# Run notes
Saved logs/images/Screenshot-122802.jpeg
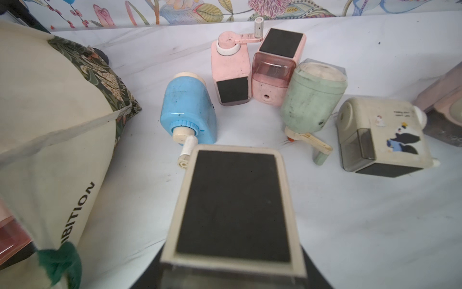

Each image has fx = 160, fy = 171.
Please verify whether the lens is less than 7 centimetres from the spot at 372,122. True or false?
false
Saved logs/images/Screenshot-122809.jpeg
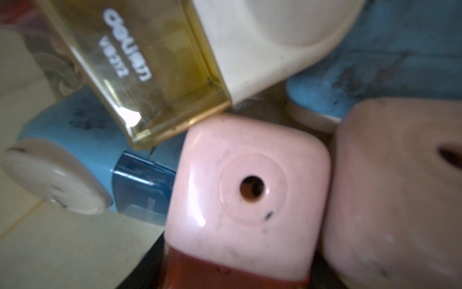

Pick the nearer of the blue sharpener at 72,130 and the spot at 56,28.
the spot at 56,28
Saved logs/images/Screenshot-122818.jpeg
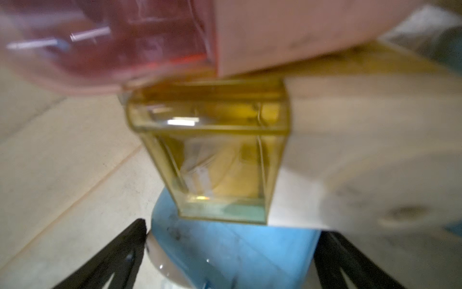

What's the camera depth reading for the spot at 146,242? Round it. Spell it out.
nine centimetres
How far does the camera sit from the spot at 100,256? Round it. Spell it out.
seven centimetres
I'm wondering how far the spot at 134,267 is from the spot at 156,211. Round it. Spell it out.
three centimetres
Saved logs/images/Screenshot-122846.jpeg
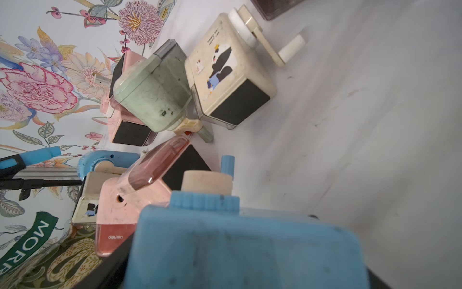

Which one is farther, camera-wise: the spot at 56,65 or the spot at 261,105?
the spot at 56,65
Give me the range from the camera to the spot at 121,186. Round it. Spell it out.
fifteen centimetres
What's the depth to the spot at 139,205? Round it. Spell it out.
fifteen centimetres
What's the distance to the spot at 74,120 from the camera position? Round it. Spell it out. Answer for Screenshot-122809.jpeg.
nine centimetres
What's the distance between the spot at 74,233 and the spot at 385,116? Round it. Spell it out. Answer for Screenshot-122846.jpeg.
thirty-eight centimetres
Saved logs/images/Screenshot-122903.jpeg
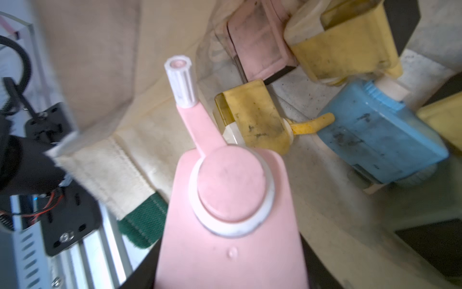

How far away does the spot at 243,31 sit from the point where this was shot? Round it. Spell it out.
eighteen centimetres
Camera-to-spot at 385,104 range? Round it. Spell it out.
fourteen centimetres
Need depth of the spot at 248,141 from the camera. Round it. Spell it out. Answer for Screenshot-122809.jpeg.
seven centimetres
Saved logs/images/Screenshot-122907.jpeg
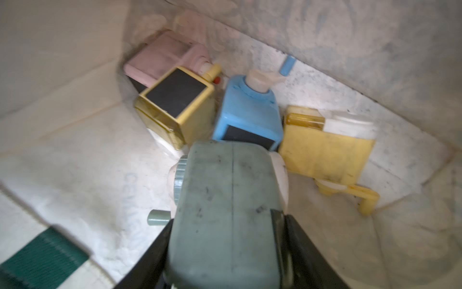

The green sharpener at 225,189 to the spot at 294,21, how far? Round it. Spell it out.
sixteen centimetres
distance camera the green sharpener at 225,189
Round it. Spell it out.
eight centimetres
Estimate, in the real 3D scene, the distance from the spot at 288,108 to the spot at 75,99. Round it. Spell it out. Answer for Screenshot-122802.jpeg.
twenty-four centimetres
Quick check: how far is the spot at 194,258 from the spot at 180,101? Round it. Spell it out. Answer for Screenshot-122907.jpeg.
eleven centimetres
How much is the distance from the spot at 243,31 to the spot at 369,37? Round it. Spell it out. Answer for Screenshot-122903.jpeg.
eleven centimetres
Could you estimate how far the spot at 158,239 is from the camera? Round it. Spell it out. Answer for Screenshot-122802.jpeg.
twenty centimetres
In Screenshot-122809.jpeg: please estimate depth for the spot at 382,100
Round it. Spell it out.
six centimetres
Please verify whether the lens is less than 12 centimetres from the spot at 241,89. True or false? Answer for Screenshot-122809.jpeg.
true
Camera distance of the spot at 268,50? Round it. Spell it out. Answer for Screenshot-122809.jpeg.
five centimetres
